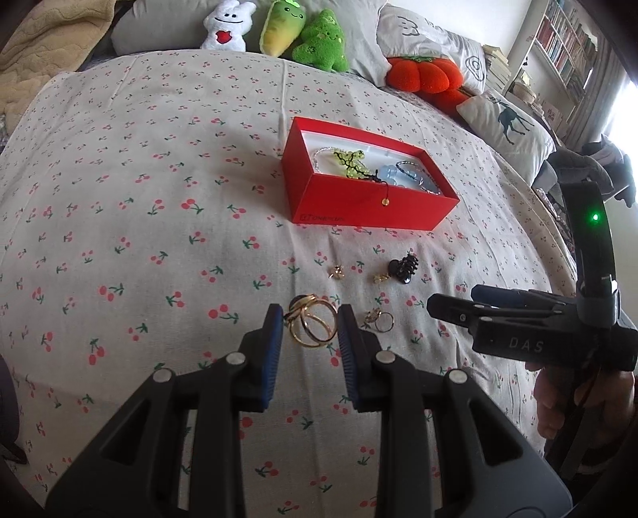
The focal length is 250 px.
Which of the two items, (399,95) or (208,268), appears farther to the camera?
(399,95)

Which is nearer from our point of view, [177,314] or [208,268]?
[177,314]

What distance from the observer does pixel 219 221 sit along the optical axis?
0.578 ft

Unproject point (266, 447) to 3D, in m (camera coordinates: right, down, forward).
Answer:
(-0.022, 0.105, 0.099)

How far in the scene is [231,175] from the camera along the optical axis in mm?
211

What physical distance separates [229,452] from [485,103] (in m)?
1.07

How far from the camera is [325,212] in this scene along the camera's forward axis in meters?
0.21

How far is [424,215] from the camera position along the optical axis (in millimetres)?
242

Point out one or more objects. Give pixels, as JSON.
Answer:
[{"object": "bracelets", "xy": [403, 177]}]

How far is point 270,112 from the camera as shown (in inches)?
11.93

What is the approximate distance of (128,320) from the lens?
11.6 cm

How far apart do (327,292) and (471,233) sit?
25.3 cm

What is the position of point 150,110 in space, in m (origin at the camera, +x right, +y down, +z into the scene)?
(-0.208, -0.185, 0.235)

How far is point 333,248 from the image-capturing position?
0.679 feet

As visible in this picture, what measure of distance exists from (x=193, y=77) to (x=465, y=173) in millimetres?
557

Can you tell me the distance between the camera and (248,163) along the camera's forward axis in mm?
228

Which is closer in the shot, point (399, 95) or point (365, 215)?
point (365, 215)

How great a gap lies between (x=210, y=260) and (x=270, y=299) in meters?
0.05
